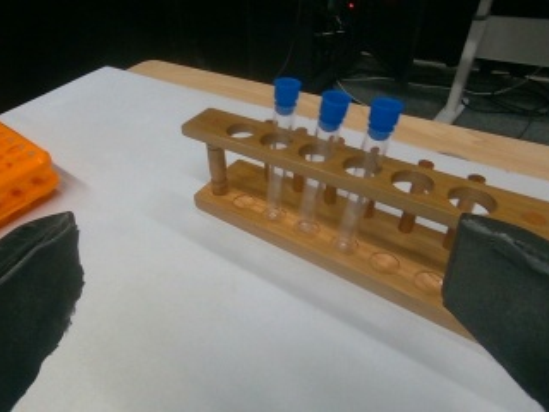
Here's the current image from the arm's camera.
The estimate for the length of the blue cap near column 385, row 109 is 2.1 cm.
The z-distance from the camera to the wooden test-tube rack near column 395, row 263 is 25.5 cm.
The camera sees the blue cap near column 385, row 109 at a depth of 19.7 cm.
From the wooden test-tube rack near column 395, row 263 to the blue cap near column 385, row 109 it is 11.3 cm.
